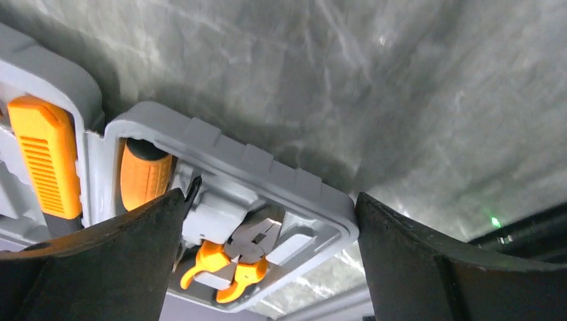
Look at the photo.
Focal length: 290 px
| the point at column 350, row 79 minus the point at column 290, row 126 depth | -21 mm |
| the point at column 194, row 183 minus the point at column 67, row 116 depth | 25 mm |
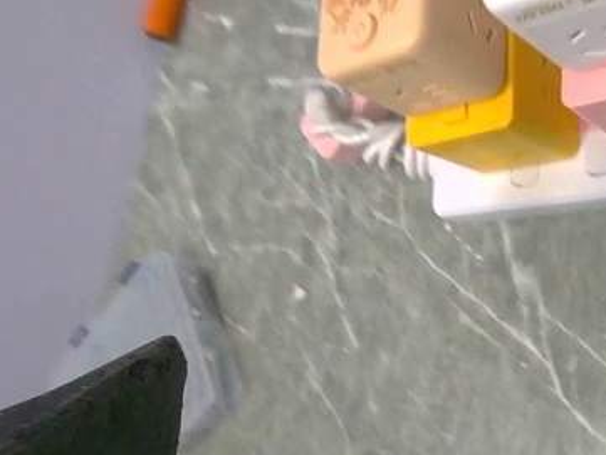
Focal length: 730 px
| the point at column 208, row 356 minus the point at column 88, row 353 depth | -98 mm |
